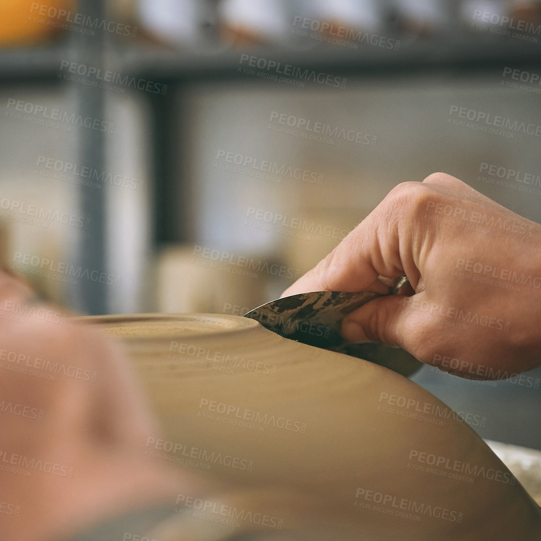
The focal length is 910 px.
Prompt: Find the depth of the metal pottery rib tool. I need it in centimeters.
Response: 44.2 centimeters

